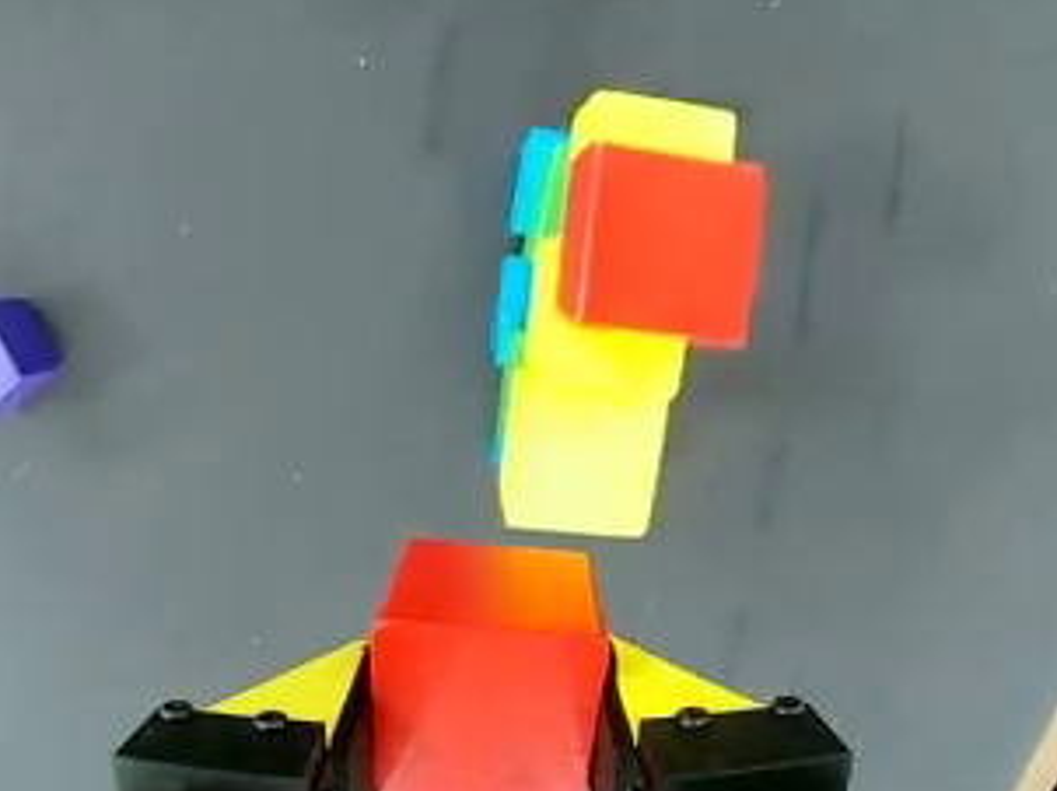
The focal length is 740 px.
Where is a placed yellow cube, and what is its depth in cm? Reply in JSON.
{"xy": [582, 449], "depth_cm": 14.6}
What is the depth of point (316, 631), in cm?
24.5
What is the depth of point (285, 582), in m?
0.242
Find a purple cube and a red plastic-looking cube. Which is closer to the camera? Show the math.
Purple cube: at (1, 355), depth ≈ 19.5 cm
Red plastic-looking cube: at (663, 229), depth ≈ 11.6 cm
Comparison: 11.6 < 19.5
Closer: red plastic-looking cube
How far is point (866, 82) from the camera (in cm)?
22.1
